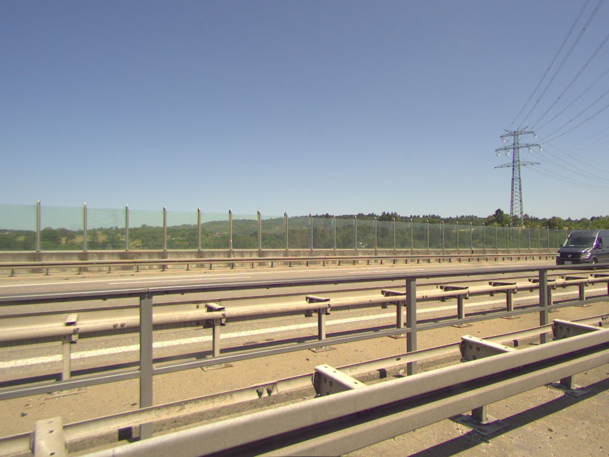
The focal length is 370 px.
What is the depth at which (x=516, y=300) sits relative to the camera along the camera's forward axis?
27.0 feet

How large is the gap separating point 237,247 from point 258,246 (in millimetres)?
1471

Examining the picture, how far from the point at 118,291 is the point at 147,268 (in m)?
9.22

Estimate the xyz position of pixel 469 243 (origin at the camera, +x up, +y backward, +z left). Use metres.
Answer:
(-1.40, -36.20, -16.07)

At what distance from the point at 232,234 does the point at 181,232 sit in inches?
1262

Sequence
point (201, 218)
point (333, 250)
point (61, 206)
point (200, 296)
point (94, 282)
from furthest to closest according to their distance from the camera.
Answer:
point (333, 250)
point (201, 218)
point (61, 206)
point (94, 282)
point (200, 296)

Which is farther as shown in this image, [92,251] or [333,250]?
[333,250]

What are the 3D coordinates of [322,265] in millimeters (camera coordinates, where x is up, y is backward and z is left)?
(-2369, -24880, -1185)

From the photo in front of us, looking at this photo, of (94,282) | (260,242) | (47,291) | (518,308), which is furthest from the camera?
(260,242)

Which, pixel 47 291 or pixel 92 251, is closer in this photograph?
pixel 47 291

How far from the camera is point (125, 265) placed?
68.9 feet

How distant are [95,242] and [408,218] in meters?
23.7

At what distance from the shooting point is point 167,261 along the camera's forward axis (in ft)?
68.6

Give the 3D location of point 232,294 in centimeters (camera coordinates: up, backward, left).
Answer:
(-176, -1046, 201)

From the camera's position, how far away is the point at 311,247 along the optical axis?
27.0 m

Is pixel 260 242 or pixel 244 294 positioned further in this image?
pixel 260 242

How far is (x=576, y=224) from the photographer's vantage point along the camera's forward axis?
155ft

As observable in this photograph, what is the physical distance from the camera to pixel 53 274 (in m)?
17.8

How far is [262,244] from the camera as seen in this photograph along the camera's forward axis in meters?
25.4

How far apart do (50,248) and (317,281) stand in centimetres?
1440

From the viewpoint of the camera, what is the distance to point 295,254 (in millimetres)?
25001

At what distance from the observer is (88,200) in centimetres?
2024

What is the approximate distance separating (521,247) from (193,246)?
1385 inches
